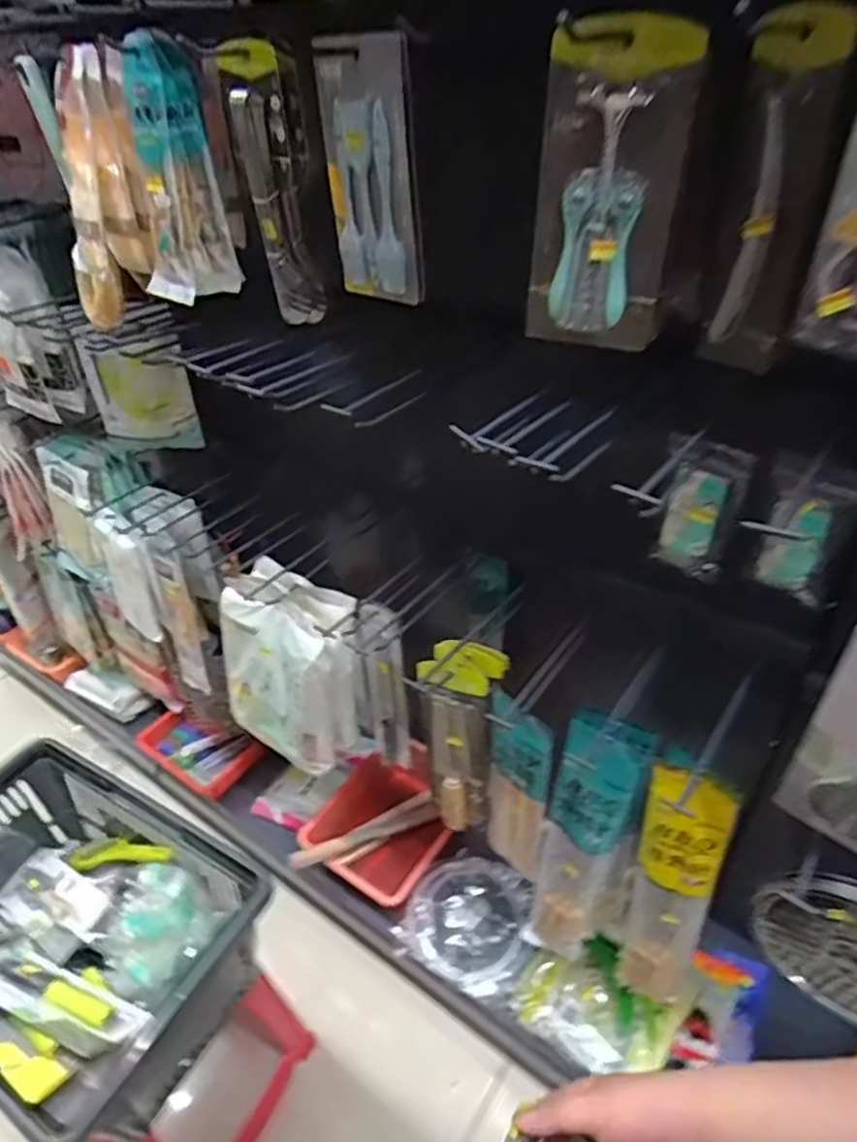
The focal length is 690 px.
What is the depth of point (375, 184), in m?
0.68
